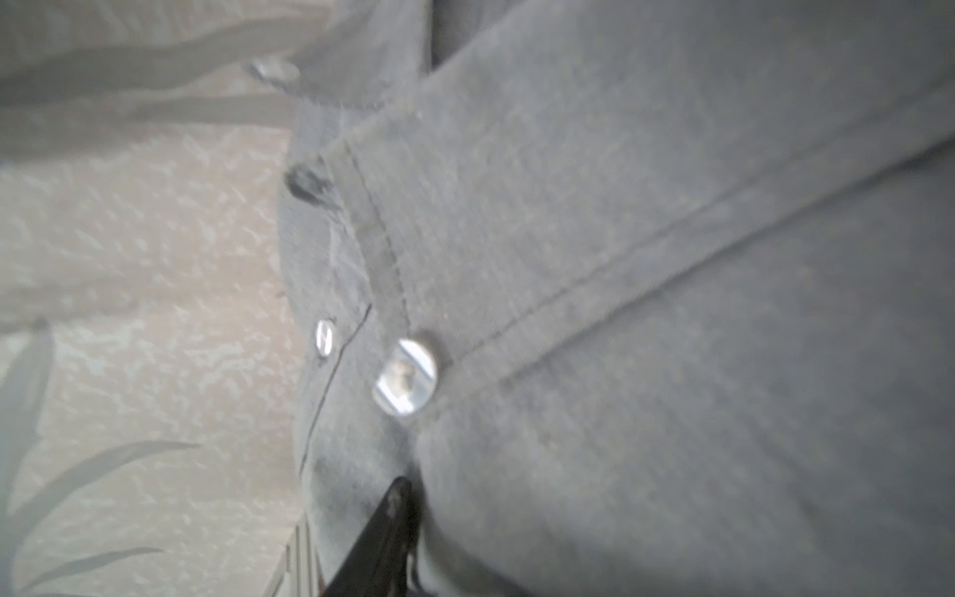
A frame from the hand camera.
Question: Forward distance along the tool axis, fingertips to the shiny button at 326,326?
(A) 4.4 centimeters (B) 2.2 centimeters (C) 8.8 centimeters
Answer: (A)

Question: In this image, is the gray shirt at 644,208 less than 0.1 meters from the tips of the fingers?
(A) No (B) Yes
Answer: (B)

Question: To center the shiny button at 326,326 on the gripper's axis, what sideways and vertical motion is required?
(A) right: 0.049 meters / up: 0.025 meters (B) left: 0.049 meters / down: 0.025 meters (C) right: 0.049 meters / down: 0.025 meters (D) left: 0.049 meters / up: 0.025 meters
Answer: (D)

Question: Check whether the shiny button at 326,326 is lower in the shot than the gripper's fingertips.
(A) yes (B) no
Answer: (B)

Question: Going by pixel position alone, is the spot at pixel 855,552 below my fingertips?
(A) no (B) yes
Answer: (B)

